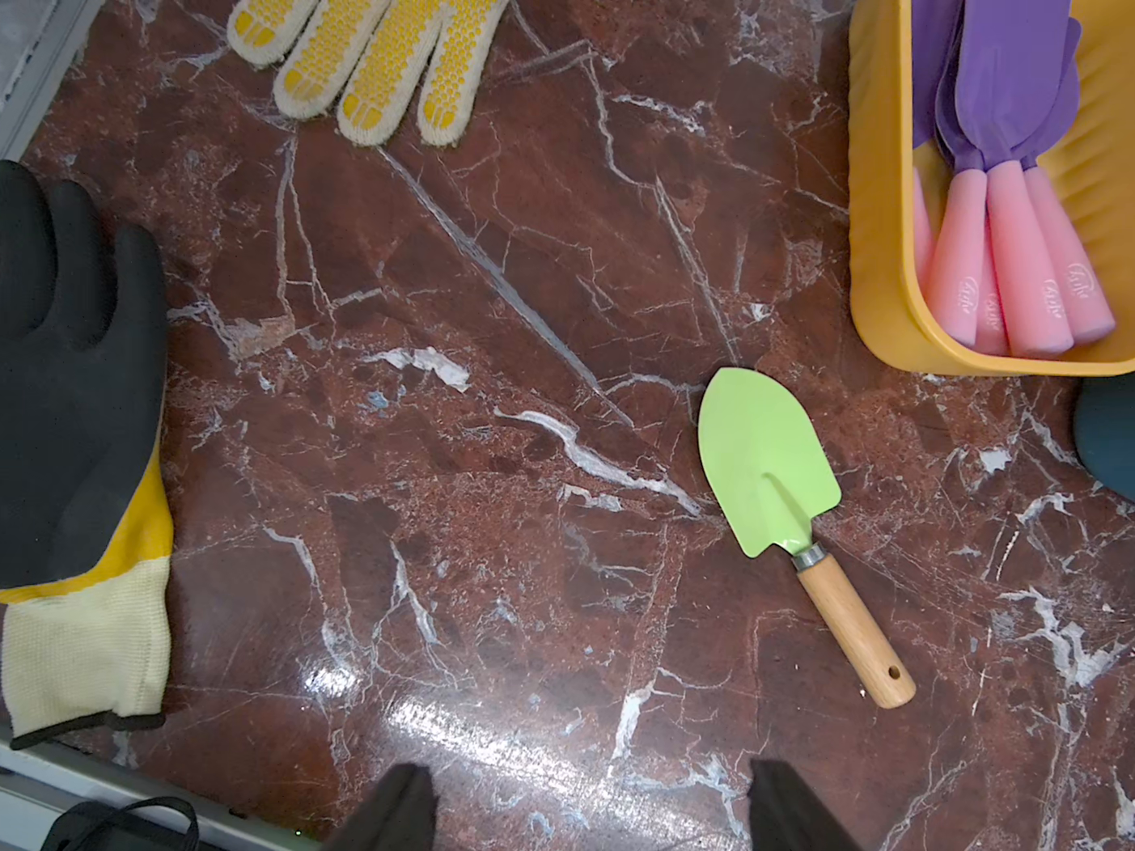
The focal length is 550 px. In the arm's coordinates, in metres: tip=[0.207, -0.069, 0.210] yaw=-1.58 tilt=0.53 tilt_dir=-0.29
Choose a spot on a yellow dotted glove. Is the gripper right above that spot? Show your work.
Yellow dotted glove: pixel (370, 58)
Spot straight below the gripper: (528, 595)
Offset right in the image ≈ -0.082 m
Offset up in the image ≈ 0.264 m
Image right, in the arm's axes = (cos(yaw), sin(yaw)) = (cos(-1.58), sin(-1.58)) = (-0.009, -1.000)
Image up, in the arm's axes = (-sin(yaw), cos(yaw)) = (1.000, -0.009)
Move = offset right * image right + offset up * image up = -0.082 * (-0.009, -1.000) + 0.264 * (1.000, -0.009) = (0.265, 0.080) m
Target = tip + move = (0.207, -0.069) + (0.265, 0.080) = (0.472, 0.011) m
Length of the move = sqrt(0.265^2 + 0.080^2) = 0.277 m
Lined up (within 0.02 m)? 0.277 >= 0.02, so no
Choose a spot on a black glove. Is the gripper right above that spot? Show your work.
Black glove: pixel (14, 378)
Spot straight below the gripper: (528, 595)
Offset right in the image ≈ -0.224 m
Offset up in the image ≈ 0.099 m
Image right, in the arm's axes = (cos(yaw), sin(yaw)) = (cos(-1.58), sin(-1.58)) = (-0.009, -1.000)
Image up, in the arm's axes = (-sin(yaw), cos(yaw)) = (1.000, -0.009)
Move = offset right * image right + offset up * image up = -0.224 * (-0.009, -1.000) + 0.099 * (1.000, -0.009) = (0.101, 0.223) m
Target = tip + move = (0.207, -0.069) + (0.101, 0.223) = (0.308, 0.154) m
Length of the move = sqrt(0.101^2 + 0.223^2) = 0.245 m
Lined up (within 0.02 m)? 0.245 >= 0.02, so no
